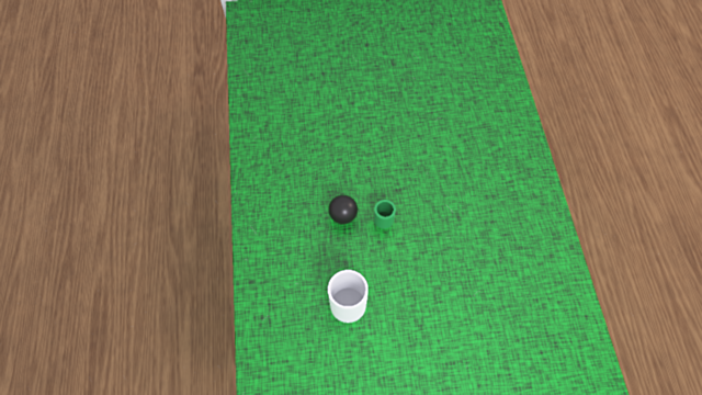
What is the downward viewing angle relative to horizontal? 63°
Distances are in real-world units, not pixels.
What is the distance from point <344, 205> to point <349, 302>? 17.7 cm
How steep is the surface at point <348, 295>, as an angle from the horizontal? 0°
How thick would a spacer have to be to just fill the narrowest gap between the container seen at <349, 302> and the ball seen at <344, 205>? 11.8 cm
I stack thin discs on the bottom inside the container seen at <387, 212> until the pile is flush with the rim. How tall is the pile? 4.3 cm
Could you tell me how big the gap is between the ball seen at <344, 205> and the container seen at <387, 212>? 3.1 cm
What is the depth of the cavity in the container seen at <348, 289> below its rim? 8.7 cm
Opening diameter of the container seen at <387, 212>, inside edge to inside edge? 3.2 cm
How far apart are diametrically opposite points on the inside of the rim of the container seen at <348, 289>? 6.1 cm
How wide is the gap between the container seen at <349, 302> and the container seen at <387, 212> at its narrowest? 13.1 cm
